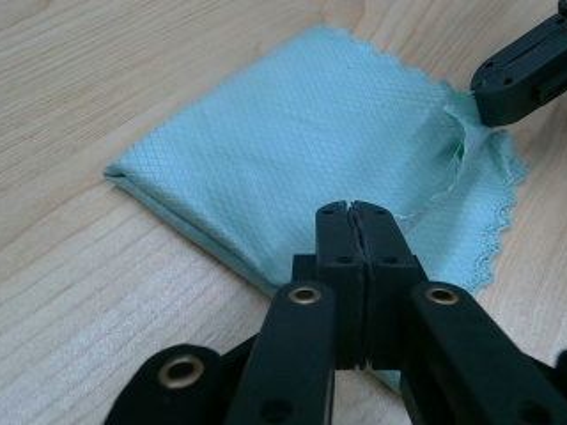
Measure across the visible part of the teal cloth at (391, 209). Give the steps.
Actual span ≈ 13.0 cm
Edges: (219, 87), (490, 280)
Apparent span = √((490 − 219)² + (280 − 87)²) = 333 px
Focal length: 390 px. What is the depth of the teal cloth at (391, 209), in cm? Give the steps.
Distance = focal length × actual span / apparent span = 390 × 13.0 / 333 = 15.2 cm
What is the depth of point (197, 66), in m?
0.180
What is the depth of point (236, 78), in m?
0.165
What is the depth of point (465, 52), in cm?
21.5
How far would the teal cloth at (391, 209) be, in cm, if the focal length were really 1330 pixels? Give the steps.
Distance = focal length × actual span / apparent span = 1330 × 13.0 / 333 = 51.9 cm
